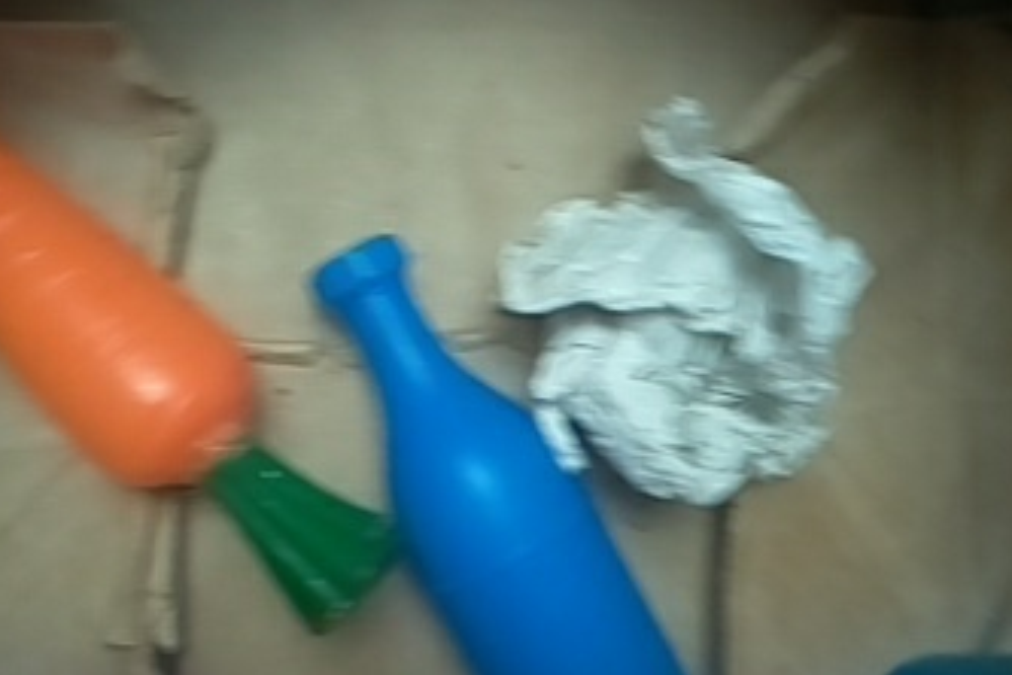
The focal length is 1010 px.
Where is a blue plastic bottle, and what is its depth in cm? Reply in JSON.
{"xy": [506, 539], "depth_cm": 16.1}
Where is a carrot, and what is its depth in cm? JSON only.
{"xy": [126, 363], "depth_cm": 14.8}
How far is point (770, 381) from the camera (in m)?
0.153
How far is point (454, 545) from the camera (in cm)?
16.3
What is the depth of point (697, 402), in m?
0.159
